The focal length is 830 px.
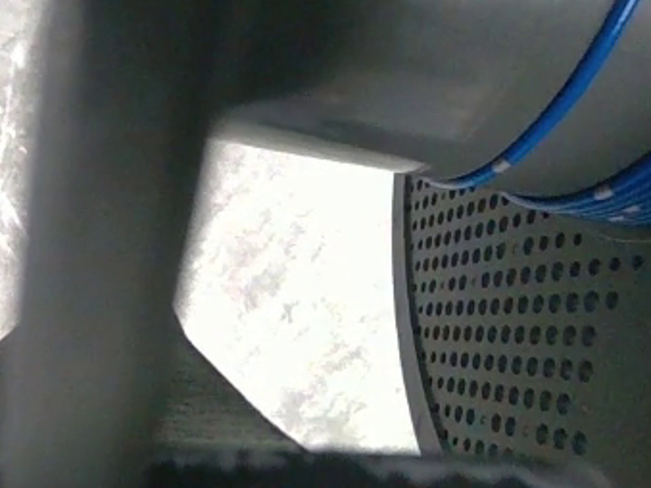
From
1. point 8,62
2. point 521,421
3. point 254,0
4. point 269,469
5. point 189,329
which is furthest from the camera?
point 189,329

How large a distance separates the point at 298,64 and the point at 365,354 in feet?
1.066

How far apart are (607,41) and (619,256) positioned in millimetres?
40

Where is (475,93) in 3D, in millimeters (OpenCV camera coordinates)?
(14, -15, 86)

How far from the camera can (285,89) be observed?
84 millimetres

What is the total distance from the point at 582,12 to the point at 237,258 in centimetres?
29.6

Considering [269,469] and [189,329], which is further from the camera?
[189,329]

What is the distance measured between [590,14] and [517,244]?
0.204ft

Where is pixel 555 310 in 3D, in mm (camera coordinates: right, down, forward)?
(32, 9, 129)

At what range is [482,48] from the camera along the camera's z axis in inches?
3.18

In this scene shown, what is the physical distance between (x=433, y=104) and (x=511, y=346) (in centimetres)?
5.9

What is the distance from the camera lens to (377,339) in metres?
0.395

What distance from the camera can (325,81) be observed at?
0.083 meters

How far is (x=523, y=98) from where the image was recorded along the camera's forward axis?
88mm

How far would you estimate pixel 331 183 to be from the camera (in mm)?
357

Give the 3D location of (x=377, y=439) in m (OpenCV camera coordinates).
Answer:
(0.022, 0.093, 0.421)

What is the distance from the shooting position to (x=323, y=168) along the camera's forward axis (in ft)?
1.158

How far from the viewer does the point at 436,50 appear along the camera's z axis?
0.263 ft

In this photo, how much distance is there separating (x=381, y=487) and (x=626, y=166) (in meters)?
0.076

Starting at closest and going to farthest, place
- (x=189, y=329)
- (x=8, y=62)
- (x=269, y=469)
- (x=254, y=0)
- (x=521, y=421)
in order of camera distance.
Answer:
(x=269, y=469) < (x=254, y=0) < (x=521, y=421) < (x=8, y=62) < (x=189, y=329)

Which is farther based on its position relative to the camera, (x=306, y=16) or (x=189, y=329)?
(x=189, y=329)

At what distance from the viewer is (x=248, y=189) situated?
0.353 metres

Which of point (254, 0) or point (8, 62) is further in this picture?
point (8, 62)
